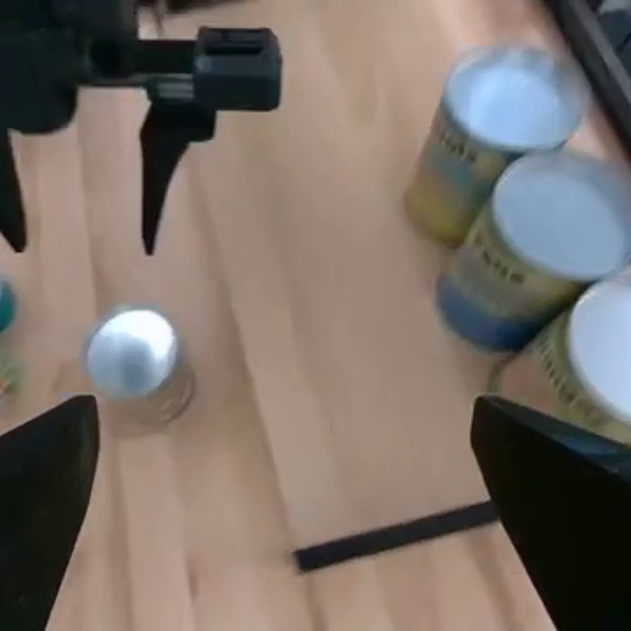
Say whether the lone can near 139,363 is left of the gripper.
yes
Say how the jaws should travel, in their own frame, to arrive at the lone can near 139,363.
left 3.2 in, down 4.4 in and forward 10.3 in
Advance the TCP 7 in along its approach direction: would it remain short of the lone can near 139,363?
yes
